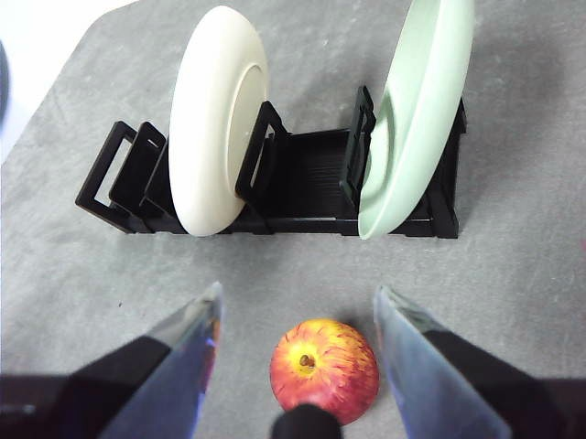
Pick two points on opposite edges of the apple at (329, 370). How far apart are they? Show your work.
True size ≈ 7.4 cm
Opposite edges: (273, 355), (378, 383)
Size in the image = √((378 − 273)² + (383 − 355)²) = 109 px
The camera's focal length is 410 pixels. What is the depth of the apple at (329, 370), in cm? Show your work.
Depth = focal length × true size / size in the image = 410 × 7.4 / 109 = 27.8 cm
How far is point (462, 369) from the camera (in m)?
0.083
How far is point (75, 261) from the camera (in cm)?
54.8
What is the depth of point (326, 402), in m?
0.259
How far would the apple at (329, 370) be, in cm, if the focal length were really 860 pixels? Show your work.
Depth = focal length × true size / size in the image = 860 × 7.4 / 109 = 58.4 cm
